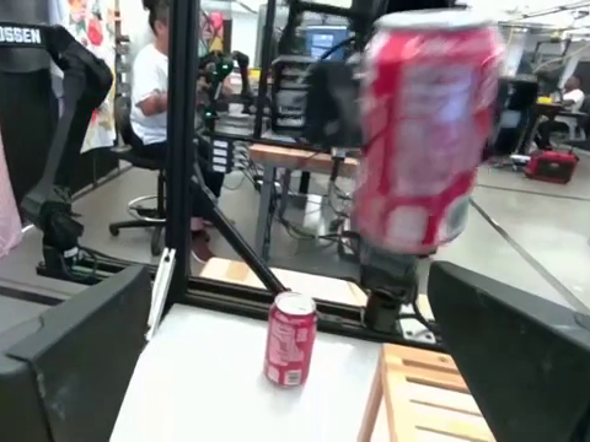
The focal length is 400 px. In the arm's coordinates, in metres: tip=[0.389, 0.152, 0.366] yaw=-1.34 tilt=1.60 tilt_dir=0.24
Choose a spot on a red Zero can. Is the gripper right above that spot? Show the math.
Red Zero can: pixel (294, 311)
Spot straight below the gripper: below the picture
Gap right in the picture ≈ 0.061 m
Gap up in the picture ≈ 0.355 m
Picture right, in the arm's axes = (cos(yaw), sin(yaw)) = (cos(-1.34), sin(-1.34)) = (0.229, -0.973)
Picture up, in the arm's axes = (-sin(yaw), cos(yaw)) = (0.973, 0.229)
Move = gap right * picture right + gap up * picture up = 0.061 * (0.229, -0.973) + 0.355 * (0.973, 0.229) = (0.359, 0.022) m
Target = tip + move = (0.389, 0.152) + (0.359, 0.022) = (0.748, 0.174) m
Distance to move = sqrt(0.359^2 + 0.022^2) = 0.360 m
Lined up (within 0.02 m)? 0.360 >= 0.02, so no
